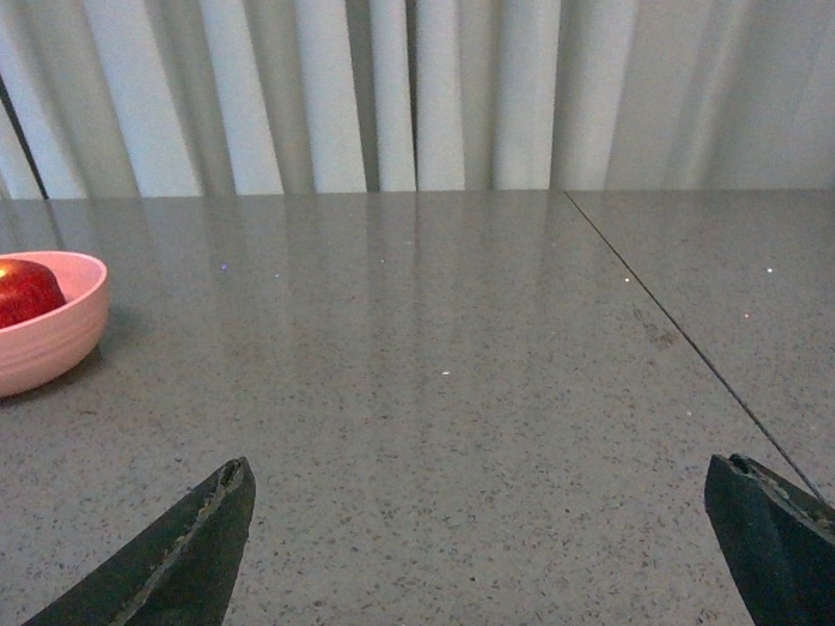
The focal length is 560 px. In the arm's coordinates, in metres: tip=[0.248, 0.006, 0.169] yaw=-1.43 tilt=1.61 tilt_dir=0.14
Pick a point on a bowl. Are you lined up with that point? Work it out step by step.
Bowl: pixel (13, 359)
Where the gripper would land if it went straight down: below the picture
Offset right in the picture ≈ -0.235 m
Offset up in the picture ≈ 0.189 m
Picture right, in the arm's axes = (cos(yaw), sin(yaw)) = (cos(-1.43), sin(-1.43)) = (0.140, -0.990)
Picture up, in the arm's axes = (-sin(yaw), cos(yaw)) = (0.990, 0.140)
Move = offset right × picture right + offset up × picture up = -0.235 × (0.140, -0.990) + 0.189 × (0.990, 0.140) = (0.154, 0.259) m
New position = tip + move = (0.248, 0.006) + (0.154, 0.259) = (0.402, 0.265) m
Distance to move = √(0.154² + 0.259²) = 0.301 m
Lined up (within 0.02 m)? 0.301 ≥ 0.02, so no
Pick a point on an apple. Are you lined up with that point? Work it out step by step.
Apple: pixel (10, 289)
Where the gripper would land if it went straight down: below the picture
Offset right in the picture ≈ -0.255 m
Offset up in the picture ≈ 0.230 m
Picture right, in the arm's axes = (cos(yaw), sin(yaw)) = (cos(-1.43), sin(-1.43)) = (0.140, -0.990)
Picture up, in the arm's axes = (-sin(yaw), cos(yaw)) = (0.990, 0.140)
Move = offset right × picture right + offset up × picture up = -0.255 × (0.140, -0.990) + 0.230 × (0.990, 0.140) = (0.192, 0.285) m
New position = tip + move = (0.248, 0.006) + (0.192, 0.285) = (0.440, 0.291) m
Distance to move = √(0.192² + 0.285²) = 0.344 m
Lined up (within 0.02 m)? 0.344 ≥ 0.02, so no
